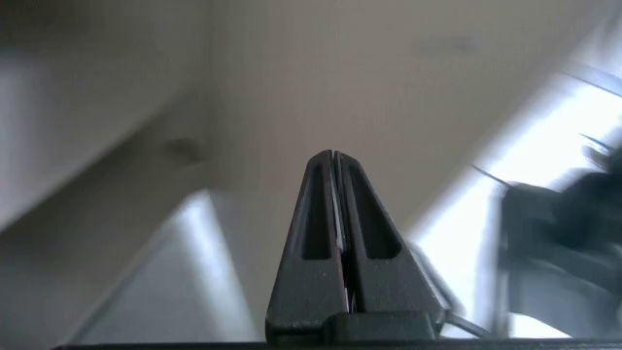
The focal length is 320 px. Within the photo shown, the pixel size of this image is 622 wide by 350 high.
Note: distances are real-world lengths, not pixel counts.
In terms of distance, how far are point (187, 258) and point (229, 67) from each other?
479mm

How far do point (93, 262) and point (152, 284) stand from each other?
22.5 centimetres

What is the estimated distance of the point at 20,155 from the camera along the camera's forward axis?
265 mm

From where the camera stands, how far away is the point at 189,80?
1.554ft

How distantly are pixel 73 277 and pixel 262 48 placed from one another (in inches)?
16.08

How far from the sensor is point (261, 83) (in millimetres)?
453

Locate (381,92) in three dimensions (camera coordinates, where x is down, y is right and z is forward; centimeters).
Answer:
(-11.2, 9.4, 40.8)

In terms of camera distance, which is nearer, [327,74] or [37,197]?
[37,197]

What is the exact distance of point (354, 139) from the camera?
1.556 ft

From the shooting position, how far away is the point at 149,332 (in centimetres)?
62.0

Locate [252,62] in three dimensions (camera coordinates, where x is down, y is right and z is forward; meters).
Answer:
(-0.160, -0.077, 0.432)

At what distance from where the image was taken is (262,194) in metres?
0.65

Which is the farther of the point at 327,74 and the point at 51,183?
the point at 327,74

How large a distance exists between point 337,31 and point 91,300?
561 millimetres

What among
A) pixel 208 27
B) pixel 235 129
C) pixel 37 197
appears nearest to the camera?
pixel 37 197

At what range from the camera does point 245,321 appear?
687 mm

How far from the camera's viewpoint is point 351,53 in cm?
38.6

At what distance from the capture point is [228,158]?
0.60 meters

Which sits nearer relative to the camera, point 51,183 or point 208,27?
point 51,183

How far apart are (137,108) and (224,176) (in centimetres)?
26.9

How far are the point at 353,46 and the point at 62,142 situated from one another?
32.5 centimetres

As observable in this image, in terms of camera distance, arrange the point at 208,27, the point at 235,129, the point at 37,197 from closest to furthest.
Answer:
the point at 37,197
the point at 208,27
the point at 235,129

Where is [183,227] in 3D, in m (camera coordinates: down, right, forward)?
(0.119, -0.309, 0.780)
